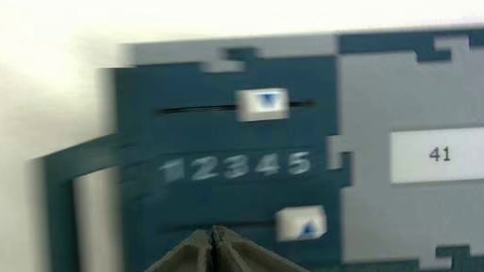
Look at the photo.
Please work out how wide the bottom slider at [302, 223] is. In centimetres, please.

Roughly 1.7 centimetres.

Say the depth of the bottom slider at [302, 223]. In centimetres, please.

The camera is 19.0 centimetres from the bottom slider at [302, 223].

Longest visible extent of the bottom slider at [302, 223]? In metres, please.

It's about 0.026 metres long.

